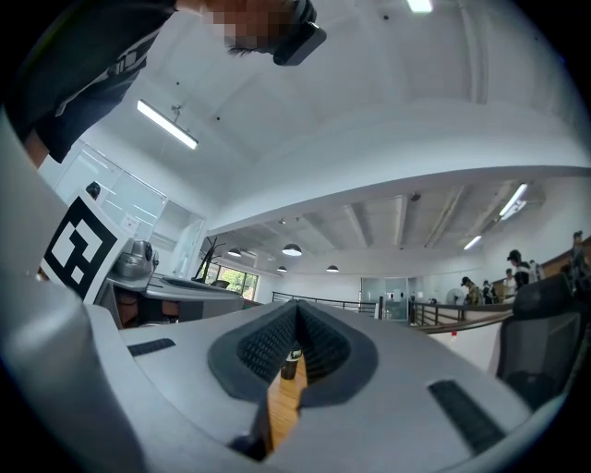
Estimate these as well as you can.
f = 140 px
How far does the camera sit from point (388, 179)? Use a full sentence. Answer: Judging by eye, point (388, 179) is 1.04 m from the camera.
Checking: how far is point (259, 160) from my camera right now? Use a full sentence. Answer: Point (259, 160) appears at a camera distance of 2.76 m.
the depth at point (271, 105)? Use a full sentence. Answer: The distance from the camera to point (271, 105) is 1.76 m.
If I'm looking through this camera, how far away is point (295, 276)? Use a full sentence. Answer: Point (295, 276) appears at a camera distance of 6.61 m.
